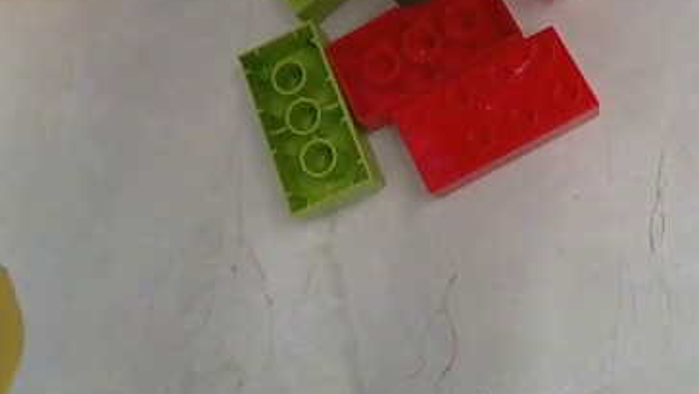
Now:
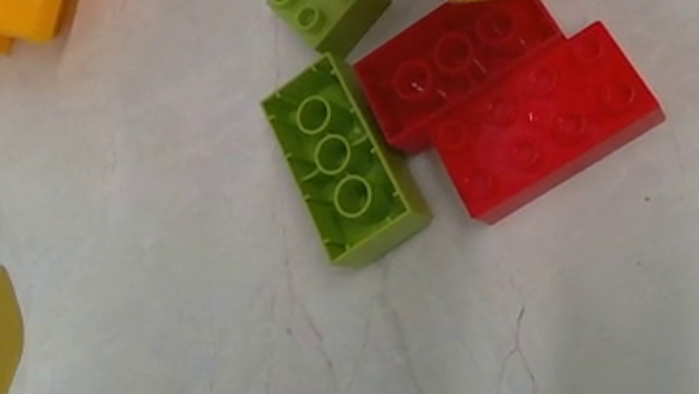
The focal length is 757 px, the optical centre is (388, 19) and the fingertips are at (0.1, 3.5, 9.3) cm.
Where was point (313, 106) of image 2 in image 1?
[290, 68]
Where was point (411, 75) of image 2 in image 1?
[381, 59]
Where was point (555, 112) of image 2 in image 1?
[508, 103]
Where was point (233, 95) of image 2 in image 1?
[203, 40]
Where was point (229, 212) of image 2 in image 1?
[187, 151]
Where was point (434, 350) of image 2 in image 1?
[369, 301]
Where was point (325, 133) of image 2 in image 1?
[298, 96]
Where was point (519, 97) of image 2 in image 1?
[477, 86]
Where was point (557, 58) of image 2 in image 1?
[515, 55]
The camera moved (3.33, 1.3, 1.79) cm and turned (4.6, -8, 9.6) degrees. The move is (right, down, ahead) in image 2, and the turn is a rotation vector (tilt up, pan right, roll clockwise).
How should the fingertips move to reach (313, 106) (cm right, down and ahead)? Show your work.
Same point in image 1: (290, 68)
Lens distortion: small
Without the rotation = (290, 68) rotated by (-4.6, 8, -9.6) degrees = (410, 136)
Disparity in x = 410 - 313 = 97 px
Pixels from centre = 410 - 388 = 22 px
Depth = (focal length * move right - pixels from centre * move ahead) / disparity = (757 * 3.33 - 22 * 1.79) / 97 = (2520.81 - 39.38) / 97 = 2481.43 / 97 = 25.6 cm
Right of the camera = (x - centre x) * depth / focal length = (313 - 388) * 25.6 / 757 = -2.5 cm
Down from the camera = (y - centre y) * depth / focal length = (106 - 19) * 25.6 / 757 = 2.9 cm
From the fingertips = (right, down, depth) - fingertips = (-2.5, 2.9, 25.6) - (0.1, 3.5, 9.3) = (-2.6, -0.6, 16.3) cm
Between the fingers? no
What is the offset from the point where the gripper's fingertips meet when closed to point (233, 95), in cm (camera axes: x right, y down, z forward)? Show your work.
Same point in image 1: (203, 40)
Lens distortion: small
Without the rotation = (203, 40) rotated by (-4.6, 8, -9.6) degrees = (322, 121)
Disparity in x = 322 - 233 = 89 px
Pixels from centre = 322 - 388 = -66 px
Depth = (focal length * move right - pixels from centre * move ahead) / disparity = (757 * 3.33 - (-66) * 1.79) / 89 = (2520.81 - (-118.14)) / 89 = 2638.95 / 89 = 29.7 cm
Right of the camera = (x - centre x) * depth / focal length = (233 - 388) * 29.7 / 757 = -6.1 cm
Down from the camera = (y - centre y) * depth / focal length = (95 - 19) * 29.7 / 757 = 3.0 cm
From the fingertips = (right, down, depth) - fingertips = (-6.1, 3.0, 29.7) - (0.1, 3.5, 9.3) = (-6.2, -0.5, 20.4) cm
Between the fingers? no
